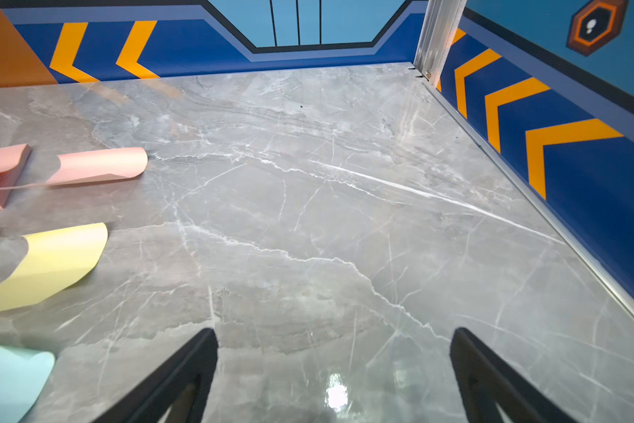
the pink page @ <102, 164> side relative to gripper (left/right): Left
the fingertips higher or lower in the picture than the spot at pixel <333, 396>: Higher
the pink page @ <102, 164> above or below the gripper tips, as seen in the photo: Above
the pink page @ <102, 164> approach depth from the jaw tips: 14.6 cm
